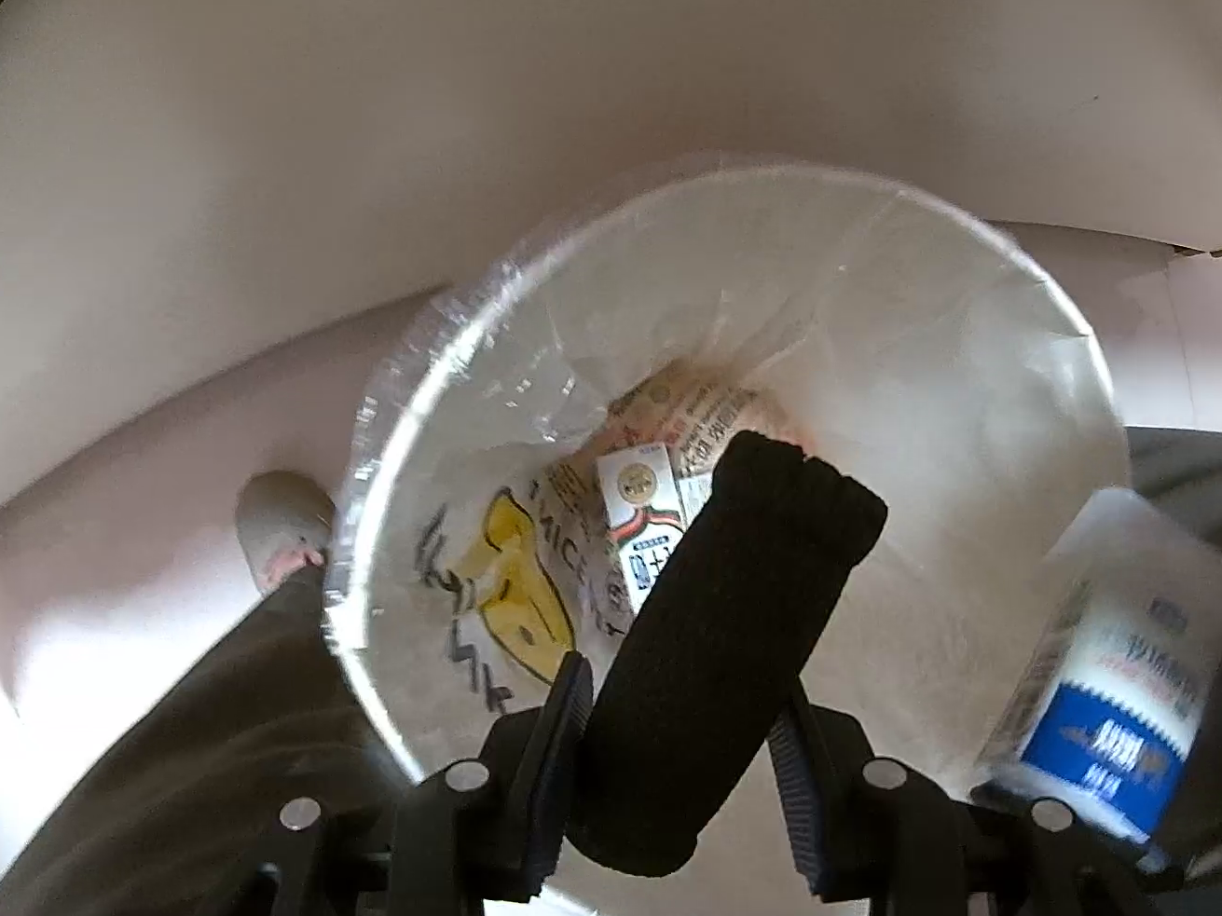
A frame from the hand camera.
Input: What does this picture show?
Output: A gripper holds a black fabric-like roll over a round white bin with a clear plastic liner and some printed packaging inside, while a bottle with a blue and white label sits to the right.
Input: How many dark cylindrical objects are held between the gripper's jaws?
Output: Just one
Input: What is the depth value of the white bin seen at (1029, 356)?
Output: 170 mm
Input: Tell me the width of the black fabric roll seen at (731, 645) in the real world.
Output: 30 mm
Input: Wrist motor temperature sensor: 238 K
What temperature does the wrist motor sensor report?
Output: 238 K
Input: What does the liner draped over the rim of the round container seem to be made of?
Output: Thin clear plastic
